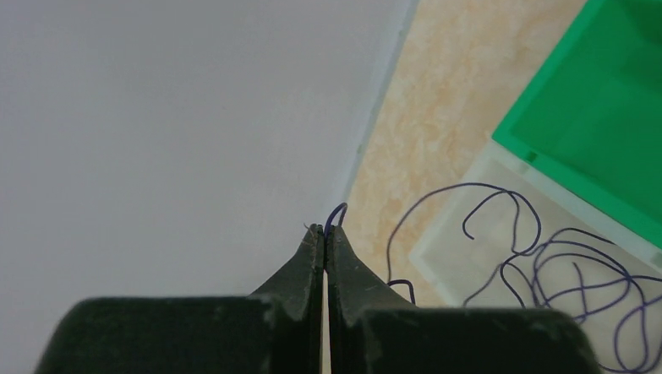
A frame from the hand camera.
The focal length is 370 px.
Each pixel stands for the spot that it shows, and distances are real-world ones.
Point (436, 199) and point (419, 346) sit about 378 mm from each other.
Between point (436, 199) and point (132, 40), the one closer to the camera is point (132, 40).
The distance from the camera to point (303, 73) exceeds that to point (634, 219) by 244 mm.
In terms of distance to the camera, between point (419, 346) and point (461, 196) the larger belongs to point (461, 196).
